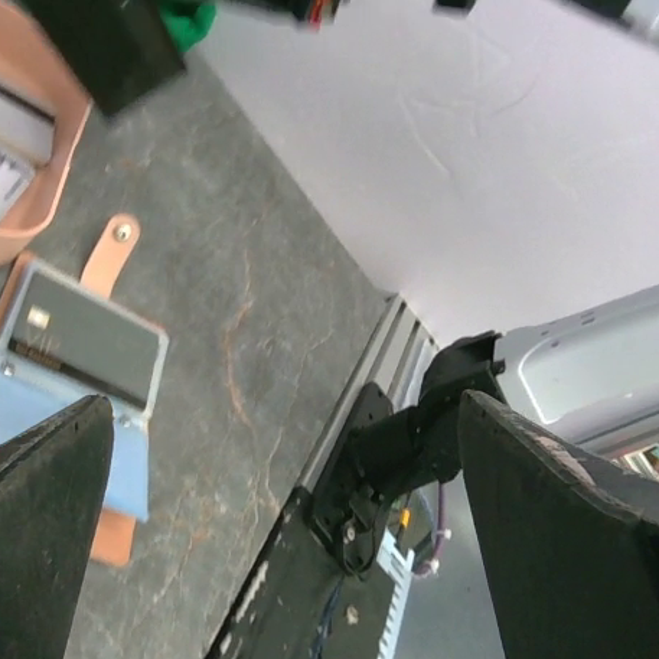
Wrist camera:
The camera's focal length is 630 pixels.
<question>Give a pixel on the card holder, and its distance along the optical axis in cm.</question>
<answer>123,242, 40.4 cm</answer>
<question>Point to the dark card, then give the depth in cm.</question>
<answer>90,345, 35.1 cm</answer>
